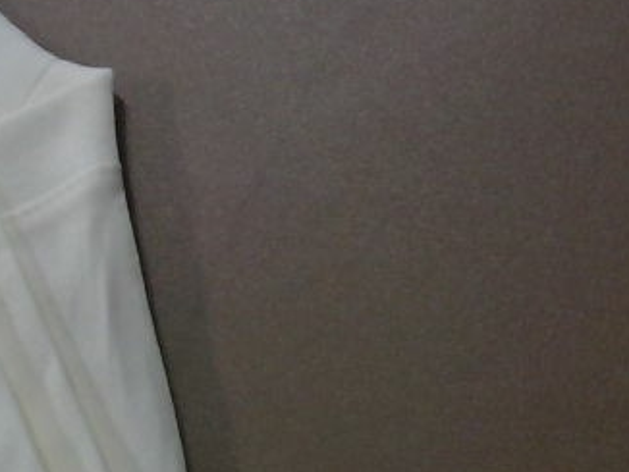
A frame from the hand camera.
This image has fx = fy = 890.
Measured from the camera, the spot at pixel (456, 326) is 17 cm away.
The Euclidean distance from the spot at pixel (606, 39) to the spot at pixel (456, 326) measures 7 cm.
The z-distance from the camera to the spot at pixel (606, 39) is 19 cm.
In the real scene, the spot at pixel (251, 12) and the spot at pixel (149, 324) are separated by 7 cm, point to point.
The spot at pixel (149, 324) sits 18 cm from the camera.
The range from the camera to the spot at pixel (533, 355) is 17 cm.
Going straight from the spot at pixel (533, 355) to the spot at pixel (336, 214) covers 5 cm.
